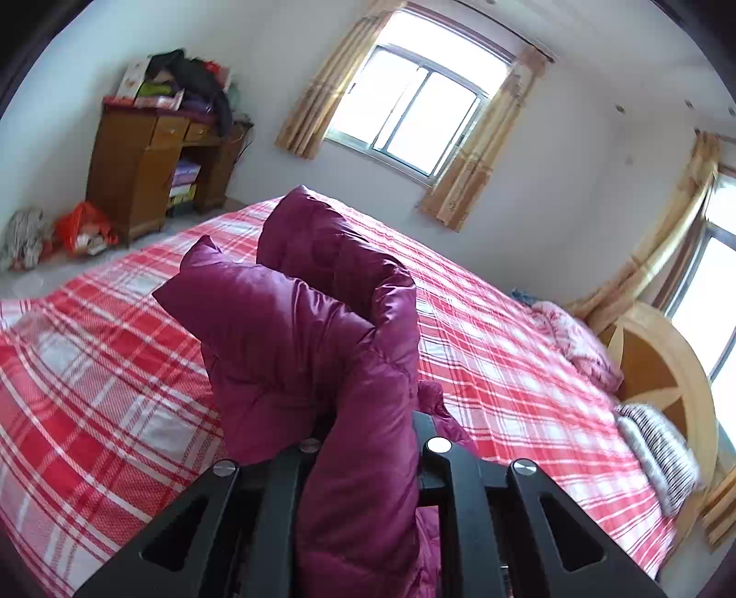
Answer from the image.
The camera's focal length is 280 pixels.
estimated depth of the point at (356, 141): 187.5cm.
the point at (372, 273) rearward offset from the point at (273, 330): 3.1cm.
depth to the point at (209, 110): 115.2cm.
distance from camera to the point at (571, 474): 37.5cm.
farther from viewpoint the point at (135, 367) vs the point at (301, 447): The point at (135, 367).
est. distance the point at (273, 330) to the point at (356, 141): 223.9cm.
